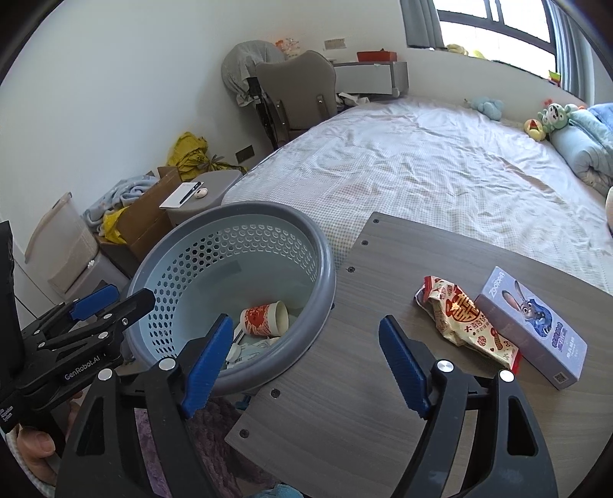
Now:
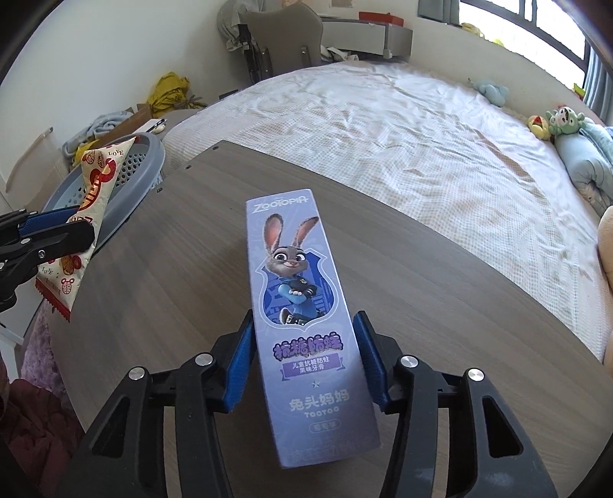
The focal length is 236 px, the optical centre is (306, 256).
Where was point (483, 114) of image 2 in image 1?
[494, 136]
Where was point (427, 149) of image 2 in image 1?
[483, 190]
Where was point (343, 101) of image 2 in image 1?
[395, 152]
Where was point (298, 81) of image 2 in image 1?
[336, 133]
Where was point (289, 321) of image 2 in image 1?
[546, 331]
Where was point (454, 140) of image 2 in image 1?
[493, 174]
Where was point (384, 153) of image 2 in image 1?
[460, 202]
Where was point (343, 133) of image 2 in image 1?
[420, 187]
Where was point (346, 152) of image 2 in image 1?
[432, 206]
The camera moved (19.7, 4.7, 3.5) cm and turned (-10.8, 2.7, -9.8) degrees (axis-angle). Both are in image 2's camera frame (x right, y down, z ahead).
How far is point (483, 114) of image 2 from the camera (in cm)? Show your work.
Match in image 1: (494, 136)
Lens distortion: too large to triangulate
Depth by eye ≈ 59.2 cm
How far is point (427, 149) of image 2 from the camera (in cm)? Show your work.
Match in image 1: (483, 190)
Lens distortion: too large to triangulate
Depth by eye ≈ 39.8 cm
